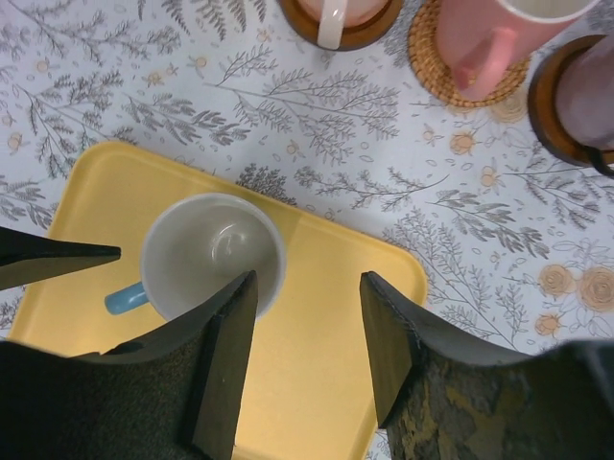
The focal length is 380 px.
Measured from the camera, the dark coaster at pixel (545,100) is 30.7 cm away.
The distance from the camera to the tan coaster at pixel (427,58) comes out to 31.3 cm.
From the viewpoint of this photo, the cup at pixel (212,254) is 30.8 cm away.
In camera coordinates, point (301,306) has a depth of 31.4 cm.
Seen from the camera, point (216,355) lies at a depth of 8.6 cm.
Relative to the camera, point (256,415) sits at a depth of 31.3 cm.
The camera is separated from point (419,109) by 31.9 cm.
